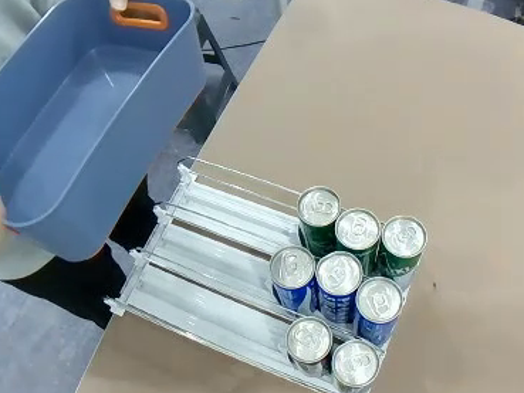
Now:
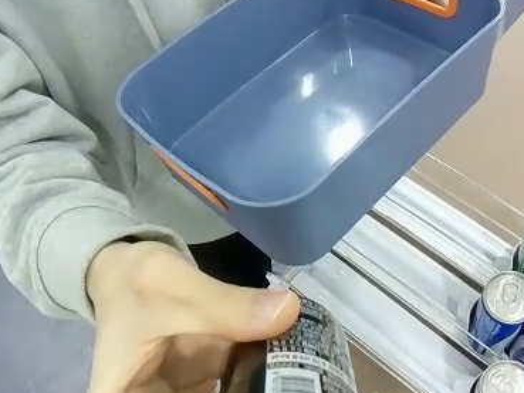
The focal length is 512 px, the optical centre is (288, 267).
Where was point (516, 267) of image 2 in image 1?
[302, 239]
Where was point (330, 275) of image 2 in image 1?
[160, 287]
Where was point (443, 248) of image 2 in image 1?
[246, 238]
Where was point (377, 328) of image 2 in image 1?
[206, 319]
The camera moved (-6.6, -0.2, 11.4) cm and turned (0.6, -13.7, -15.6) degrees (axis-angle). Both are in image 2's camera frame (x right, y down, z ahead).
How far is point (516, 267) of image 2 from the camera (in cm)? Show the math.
Match in image 1: (302, 239)
Lens distortion: too large to triangulate
Depth ~ 51.7 cm
